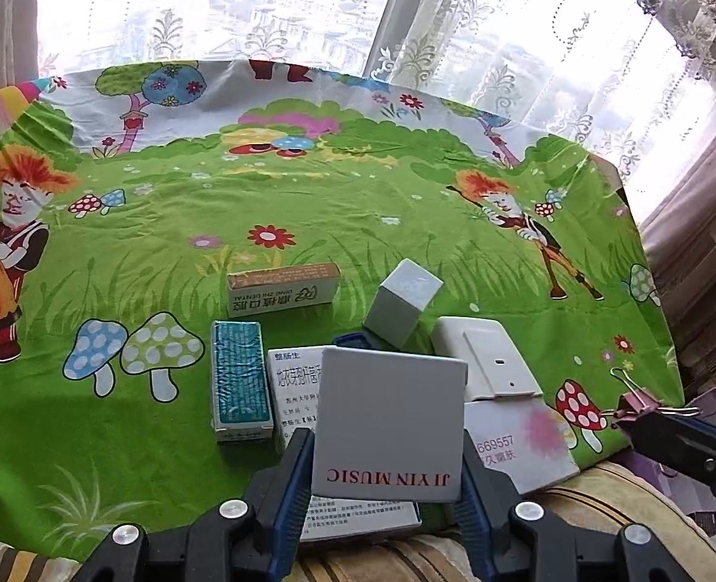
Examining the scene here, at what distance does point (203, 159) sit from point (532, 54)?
647mm

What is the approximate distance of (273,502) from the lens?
7.7 centimetres

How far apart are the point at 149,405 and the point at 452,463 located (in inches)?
7.25

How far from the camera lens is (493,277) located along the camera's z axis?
0.37 metres

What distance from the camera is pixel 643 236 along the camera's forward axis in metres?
0.94

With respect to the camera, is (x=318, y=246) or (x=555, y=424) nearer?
(x=555, y=424)

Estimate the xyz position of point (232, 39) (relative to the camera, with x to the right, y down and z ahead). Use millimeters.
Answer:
(-204, -412, 489)

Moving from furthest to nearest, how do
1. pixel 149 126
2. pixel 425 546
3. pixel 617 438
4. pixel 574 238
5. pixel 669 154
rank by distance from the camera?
pixel 669 154
pixel 574 238
pixel 149 126
pixel 617 438
pixel 425 546

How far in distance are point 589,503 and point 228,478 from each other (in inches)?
8.83

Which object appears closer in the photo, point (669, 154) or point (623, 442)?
point (623, 442)

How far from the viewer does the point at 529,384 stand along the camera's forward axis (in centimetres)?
23.3

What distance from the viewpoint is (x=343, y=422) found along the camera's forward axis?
92 mm

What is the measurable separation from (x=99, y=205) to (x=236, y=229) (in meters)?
0.15

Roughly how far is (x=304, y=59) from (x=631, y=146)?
838 millimetres

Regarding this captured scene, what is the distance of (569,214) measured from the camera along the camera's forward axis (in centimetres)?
50.1

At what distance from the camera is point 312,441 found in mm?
103

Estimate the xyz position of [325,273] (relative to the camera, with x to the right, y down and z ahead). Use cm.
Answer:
(-2.3, -1.3, 26.4)

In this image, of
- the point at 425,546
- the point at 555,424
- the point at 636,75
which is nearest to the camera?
the point at 425,546

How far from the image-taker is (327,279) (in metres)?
0.26

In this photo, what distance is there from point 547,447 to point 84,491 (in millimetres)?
280

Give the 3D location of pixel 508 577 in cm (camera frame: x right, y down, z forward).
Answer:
(3.0, 5.7, 5.6)

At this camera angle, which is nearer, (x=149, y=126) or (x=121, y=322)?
(x=121, y=322)

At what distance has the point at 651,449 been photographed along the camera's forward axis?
106 millimetres
